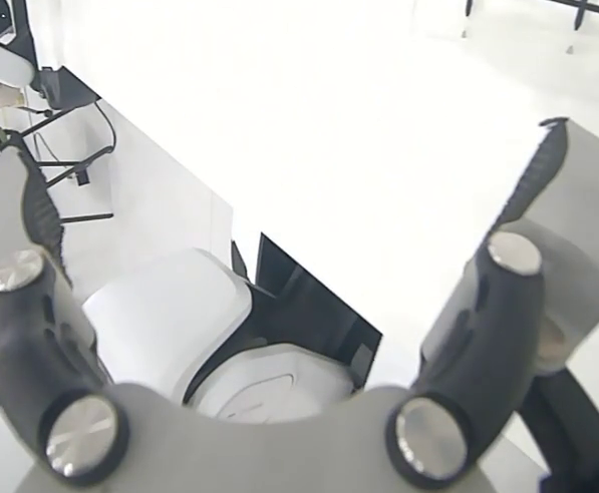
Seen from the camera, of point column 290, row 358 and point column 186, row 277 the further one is point column 290, row 358.
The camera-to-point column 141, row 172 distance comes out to 224 cm.
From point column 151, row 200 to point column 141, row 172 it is 15 cm.
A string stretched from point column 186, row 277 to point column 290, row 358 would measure 20 cm.
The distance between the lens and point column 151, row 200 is 230 cm.
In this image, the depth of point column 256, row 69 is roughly 30 cm.
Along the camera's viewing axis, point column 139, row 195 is 236 cm out.
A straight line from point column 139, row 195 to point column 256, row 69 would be 222 cm long.
